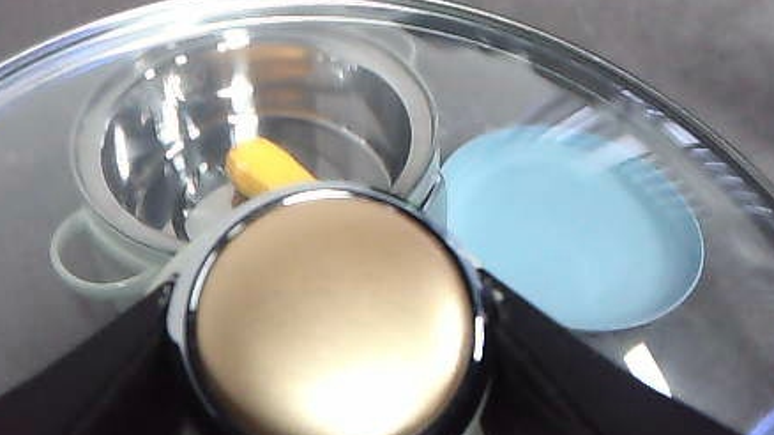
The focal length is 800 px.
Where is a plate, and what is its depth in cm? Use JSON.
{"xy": [573, 223], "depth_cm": 61.3}
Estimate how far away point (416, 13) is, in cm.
20.1
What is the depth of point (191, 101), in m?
0.197
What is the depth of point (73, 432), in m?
0.083
